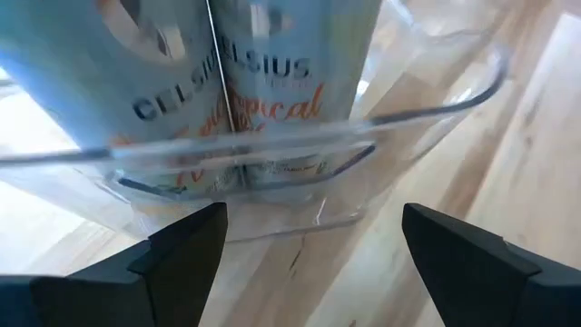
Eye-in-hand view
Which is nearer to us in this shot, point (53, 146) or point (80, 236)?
point (80, 236)
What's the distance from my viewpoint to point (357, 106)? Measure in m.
roughly 0.23 metres
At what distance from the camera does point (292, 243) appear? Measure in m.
roughly 0.17 metres
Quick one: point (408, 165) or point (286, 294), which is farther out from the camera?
point (408, 165)
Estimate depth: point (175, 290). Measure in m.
roughly 0.07 metres
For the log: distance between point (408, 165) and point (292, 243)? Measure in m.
roughly 0.10 metres
